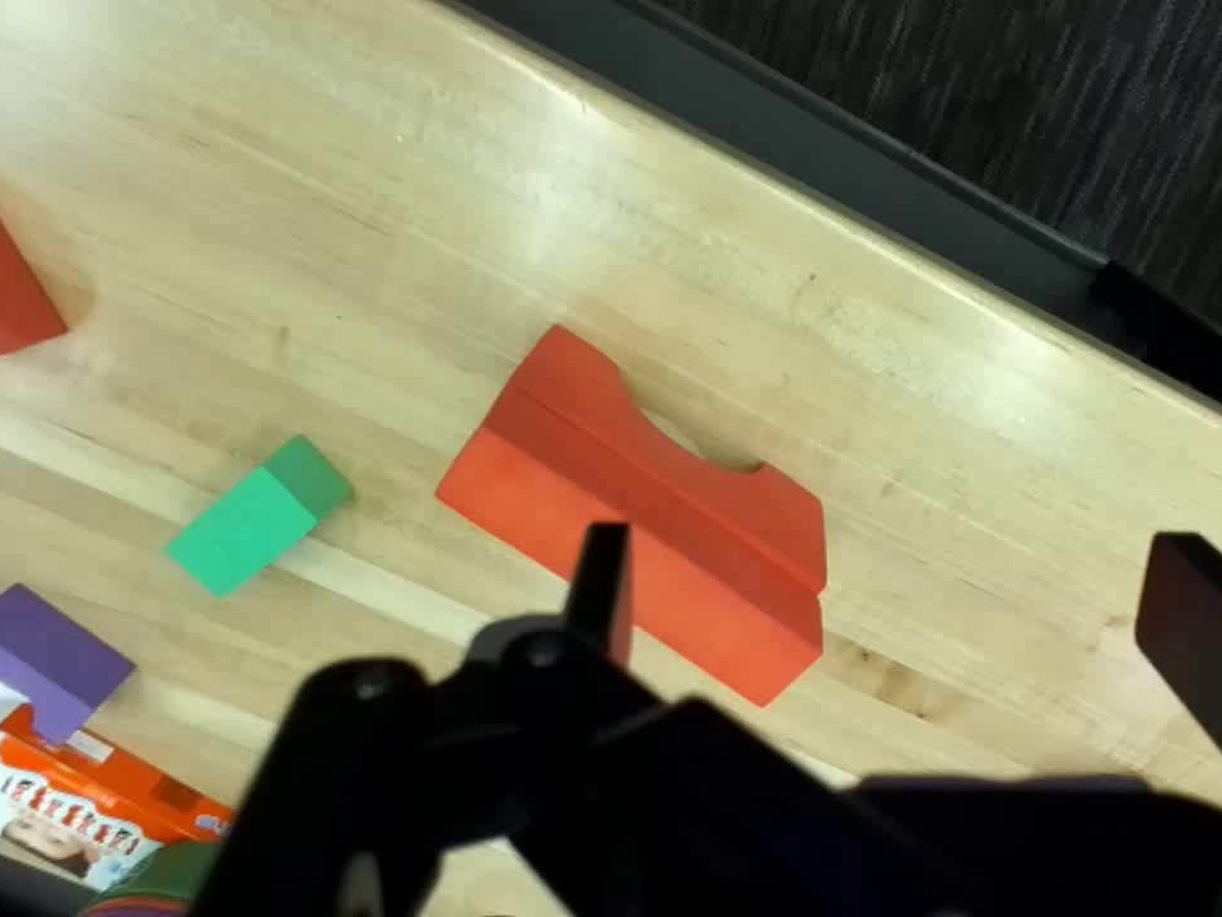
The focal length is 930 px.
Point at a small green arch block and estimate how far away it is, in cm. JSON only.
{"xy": [246, 529], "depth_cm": 43.0}
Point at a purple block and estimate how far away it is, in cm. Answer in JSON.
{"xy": [38, 656], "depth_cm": 48.5}
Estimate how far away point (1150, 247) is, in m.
1.334
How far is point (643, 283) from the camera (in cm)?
40.8
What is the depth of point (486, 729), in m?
0.109
